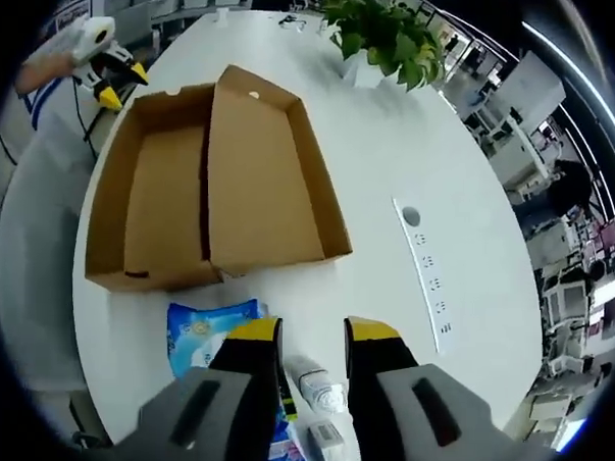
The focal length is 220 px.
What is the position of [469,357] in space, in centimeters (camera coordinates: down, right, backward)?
(24.8, 30.8, -26.8)

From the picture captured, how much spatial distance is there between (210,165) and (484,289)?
0.545m

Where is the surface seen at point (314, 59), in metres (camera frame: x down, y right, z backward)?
(-0.565, 0.020, -0.546)

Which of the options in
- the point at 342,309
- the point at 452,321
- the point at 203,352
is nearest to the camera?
the point at 203,352

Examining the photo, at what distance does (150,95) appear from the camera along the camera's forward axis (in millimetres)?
226

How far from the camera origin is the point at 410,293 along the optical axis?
0.971 feet

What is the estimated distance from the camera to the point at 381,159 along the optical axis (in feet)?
1.304

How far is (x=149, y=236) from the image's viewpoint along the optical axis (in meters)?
0.238

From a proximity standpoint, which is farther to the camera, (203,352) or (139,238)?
(139,238)

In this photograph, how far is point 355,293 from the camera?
0.914ft

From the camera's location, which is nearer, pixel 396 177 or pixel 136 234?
pixel 136 234

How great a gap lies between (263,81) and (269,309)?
0.353 meters

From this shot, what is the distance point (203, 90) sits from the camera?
0.863 ft

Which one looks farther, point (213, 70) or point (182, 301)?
point (213, 70)

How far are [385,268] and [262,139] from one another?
0.264 meters

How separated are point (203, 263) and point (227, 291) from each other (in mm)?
90

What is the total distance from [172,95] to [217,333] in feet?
1.159

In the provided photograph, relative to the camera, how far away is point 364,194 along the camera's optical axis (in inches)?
13.76

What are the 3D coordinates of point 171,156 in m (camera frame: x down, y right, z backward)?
(-0.122, -0.228, -0.292)

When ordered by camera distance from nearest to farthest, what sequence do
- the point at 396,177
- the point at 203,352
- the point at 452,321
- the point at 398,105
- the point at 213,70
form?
the point at 203,352 < the point at 452,321 < the point at 396,177 < the point at 213,70 < the point at 398,105

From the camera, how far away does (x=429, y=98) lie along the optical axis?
2.145 ft

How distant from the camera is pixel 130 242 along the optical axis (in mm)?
226

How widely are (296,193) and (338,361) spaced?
23.3cm
